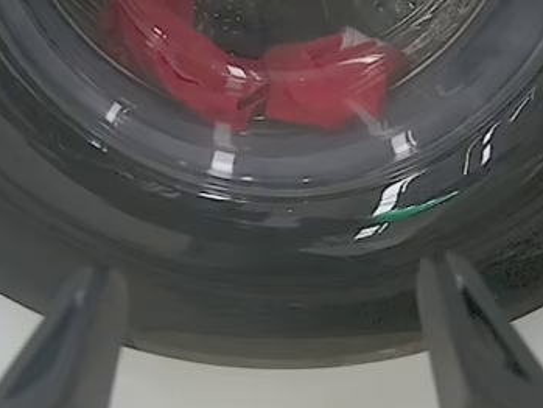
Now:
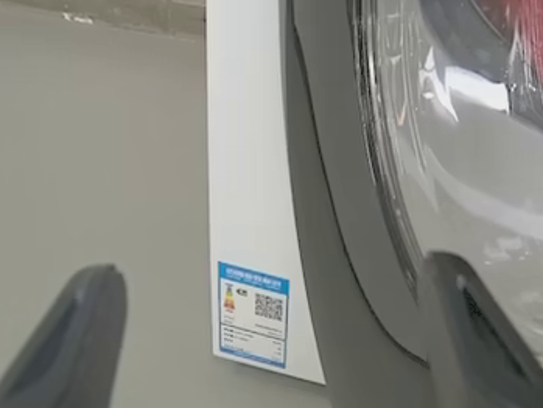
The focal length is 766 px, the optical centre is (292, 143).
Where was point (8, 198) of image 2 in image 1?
out of view
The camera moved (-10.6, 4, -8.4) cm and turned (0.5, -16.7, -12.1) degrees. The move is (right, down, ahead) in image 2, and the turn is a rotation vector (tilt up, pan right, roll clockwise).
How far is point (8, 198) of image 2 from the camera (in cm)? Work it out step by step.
In image 1: out of view, so can't triangulate
Estimated depth ≈ 91.0 cm
